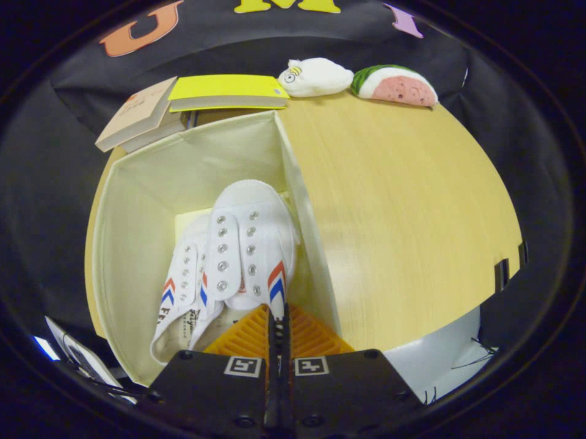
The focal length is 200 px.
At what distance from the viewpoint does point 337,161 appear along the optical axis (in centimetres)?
34.2

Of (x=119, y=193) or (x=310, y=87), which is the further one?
(x=310, y=87)

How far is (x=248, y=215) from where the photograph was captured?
166 mm

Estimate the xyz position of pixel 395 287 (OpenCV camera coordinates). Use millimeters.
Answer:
(156, 115, 248)

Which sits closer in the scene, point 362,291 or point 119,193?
point 119,193

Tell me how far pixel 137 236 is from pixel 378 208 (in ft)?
1.15

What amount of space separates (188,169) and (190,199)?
0.06 metres

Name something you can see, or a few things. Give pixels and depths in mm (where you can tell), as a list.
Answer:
- wooden table [403,213]: 298 mm
- watermelon-slice plush [397,85]
- white plush toy [314,76]
- open cream fabric storage box [146,177]: 179 mm
- yellow book [226,88]: 312 mm
- tan book [137,116]: 244 mm

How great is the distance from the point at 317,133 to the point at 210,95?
240 mm

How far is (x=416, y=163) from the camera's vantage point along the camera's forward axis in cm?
34.1

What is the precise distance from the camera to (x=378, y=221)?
0.971ft

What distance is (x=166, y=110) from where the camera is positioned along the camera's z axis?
0.892ft

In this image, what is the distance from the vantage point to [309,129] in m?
0.37

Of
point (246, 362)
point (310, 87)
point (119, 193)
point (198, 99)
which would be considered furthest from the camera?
point (310, 87)

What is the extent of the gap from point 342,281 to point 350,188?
17.5 cm

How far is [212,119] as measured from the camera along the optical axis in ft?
1.27

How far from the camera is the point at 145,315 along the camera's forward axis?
148 mm

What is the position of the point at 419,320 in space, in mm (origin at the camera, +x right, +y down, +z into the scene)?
(199, 175, 215)
